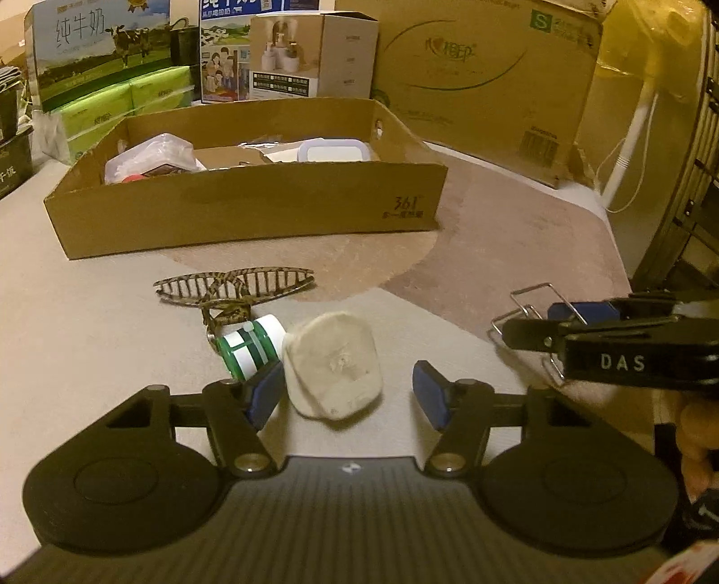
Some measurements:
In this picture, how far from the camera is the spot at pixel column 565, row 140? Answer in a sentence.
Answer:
From the lens, the spot at pixel column 565, row 140 is about 366mm away.
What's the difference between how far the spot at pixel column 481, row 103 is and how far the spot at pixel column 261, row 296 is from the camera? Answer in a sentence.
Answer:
Measured from the camera, the spot at pixel column 481, row 103 sits behind the spot at pixel column 261, row 296 by 184mm.
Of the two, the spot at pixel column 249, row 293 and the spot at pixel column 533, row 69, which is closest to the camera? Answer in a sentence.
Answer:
Looking at the spot at pixel column 249, row 293 and the spot at pixel column 533, row 69, what sits nearer the lens is the spot at pixel column 249, row 293.
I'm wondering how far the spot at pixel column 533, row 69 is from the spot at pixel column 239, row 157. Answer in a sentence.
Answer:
The spot at pixel column 239, row 157 and the spot at pixel column 533, row 69 are 400mm apart.
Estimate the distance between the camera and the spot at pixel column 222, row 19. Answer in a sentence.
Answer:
From the viewpoint of this photo, the spot at pixel column 222, row 19 is 421mm away.
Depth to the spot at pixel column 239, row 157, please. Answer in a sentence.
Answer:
The camera is separated from the spot at pixel column 239, row 157 by 365mm.
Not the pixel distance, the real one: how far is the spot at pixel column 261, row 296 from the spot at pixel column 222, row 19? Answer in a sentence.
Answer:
The Euclidean distance from the spot at pixel column 261, row 296 to the spot at pixel column 222, row 19 measures 549mm.
